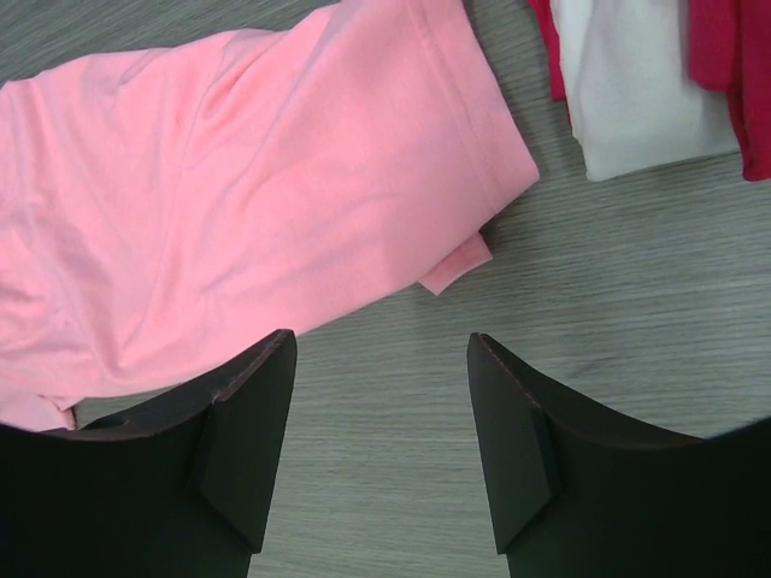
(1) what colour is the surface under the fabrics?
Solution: greyish, with a wood grain look
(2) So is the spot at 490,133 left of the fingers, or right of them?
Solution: With the gripper as reference, the spot at 490,133 sits to the right.
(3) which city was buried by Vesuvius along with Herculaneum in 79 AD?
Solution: Pompeii
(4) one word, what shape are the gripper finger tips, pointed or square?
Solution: Pointed
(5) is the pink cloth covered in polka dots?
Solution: No, the pink cloth is plain with no dots.
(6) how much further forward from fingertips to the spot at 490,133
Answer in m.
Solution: The forward offset of the spot at 490,133 from the gripper's fingertips along the tool axis is 0.106 m.
